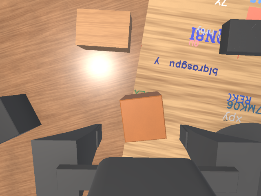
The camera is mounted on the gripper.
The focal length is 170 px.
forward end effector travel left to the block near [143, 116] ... 1.8 inches.
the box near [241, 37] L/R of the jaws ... Right.
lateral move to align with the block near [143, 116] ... Right 0.2 inches.
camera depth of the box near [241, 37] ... 9.7 inches.
